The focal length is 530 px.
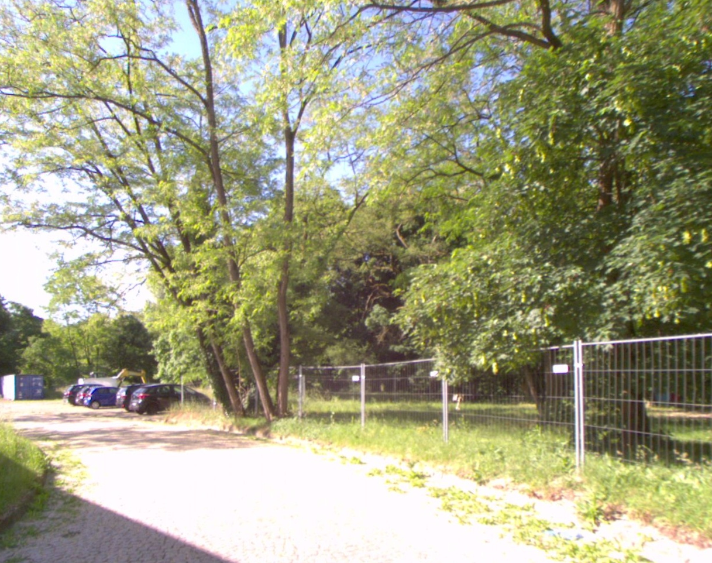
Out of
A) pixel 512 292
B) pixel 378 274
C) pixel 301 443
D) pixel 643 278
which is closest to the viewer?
pixel 643 278

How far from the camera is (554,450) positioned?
1024 cm

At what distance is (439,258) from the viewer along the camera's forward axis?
133ft

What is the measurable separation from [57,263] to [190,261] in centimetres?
908

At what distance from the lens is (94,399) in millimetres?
33504

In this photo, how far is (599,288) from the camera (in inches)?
301

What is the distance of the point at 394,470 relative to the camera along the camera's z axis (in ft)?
31.9

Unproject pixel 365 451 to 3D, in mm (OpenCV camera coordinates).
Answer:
(216, 3743, 11292)

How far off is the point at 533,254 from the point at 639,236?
243 centimetres

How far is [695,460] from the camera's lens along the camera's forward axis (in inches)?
340

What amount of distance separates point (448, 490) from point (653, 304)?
13.7 feet

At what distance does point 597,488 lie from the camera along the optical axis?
20.5 feet

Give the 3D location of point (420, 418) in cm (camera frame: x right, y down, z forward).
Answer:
(253, 532, 2011)

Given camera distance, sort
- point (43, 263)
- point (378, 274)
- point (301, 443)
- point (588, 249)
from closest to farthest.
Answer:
1. point (588, 249)
2. point (301, 443)
3. point (43, 263)
4. point (378, 274)

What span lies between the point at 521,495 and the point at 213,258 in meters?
10.7

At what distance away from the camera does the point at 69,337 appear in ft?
217

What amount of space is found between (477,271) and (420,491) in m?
3.64

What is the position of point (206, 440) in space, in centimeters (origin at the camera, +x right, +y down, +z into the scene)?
(-450, 478, 1537)

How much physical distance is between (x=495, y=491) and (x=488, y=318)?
106 inches

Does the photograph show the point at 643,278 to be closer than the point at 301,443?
Yes

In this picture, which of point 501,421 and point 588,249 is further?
point 501,421

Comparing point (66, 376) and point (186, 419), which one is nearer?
point (186, 419)

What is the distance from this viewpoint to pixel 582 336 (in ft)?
25.8
